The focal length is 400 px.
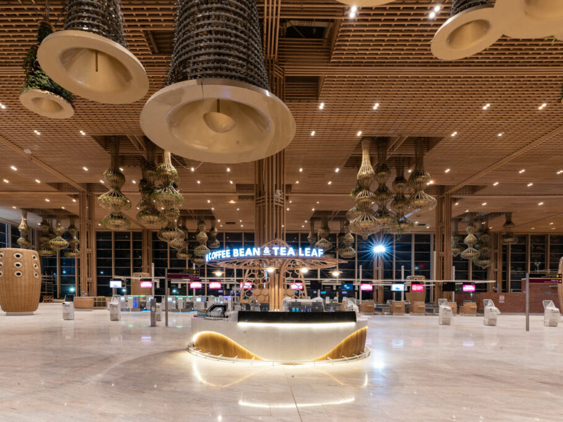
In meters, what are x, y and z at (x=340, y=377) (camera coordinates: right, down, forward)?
(0.91, 2.55, 6.07)

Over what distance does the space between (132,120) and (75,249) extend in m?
15.7

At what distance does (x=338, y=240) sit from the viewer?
2874 centimetres

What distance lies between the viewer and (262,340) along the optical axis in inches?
282

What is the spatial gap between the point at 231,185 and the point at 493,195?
47.4ft

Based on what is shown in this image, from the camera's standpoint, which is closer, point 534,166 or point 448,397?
point 448,397

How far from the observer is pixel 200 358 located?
7.52 m

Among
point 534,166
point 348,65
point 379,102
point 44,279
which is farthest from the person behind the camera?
point 44,279

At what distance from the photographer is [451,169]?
56.9 ft

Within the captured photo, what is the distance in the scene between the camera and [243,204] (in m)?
24.7

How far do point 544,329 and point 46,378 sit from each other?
46.3 feet

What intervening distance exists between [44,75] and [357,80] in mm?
6924

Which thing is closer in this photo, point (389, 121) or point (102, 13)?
point (102, 13)

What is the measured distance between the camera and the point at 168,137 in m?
2.24

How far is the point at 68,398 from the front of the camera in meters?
4.93

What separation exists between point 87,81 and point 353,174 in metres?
16.5

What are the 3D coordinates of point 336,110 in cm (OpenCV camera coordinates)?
(161, -293, 1152)

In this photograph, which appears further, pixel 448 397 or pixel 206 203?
pixel 206 203

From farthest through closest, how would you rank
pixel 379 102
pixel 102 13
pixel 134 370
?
pixel 379 102 → pixel 134 370 → pixel 102 13

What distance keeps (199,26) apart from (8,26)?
24.9 ft

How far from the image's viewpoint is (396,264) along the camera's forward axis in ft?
113

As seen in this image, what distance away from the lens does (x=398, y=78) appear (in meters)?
9.69

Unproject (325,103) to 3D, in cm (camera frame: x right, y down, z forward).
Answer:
(123, -301, 1103)
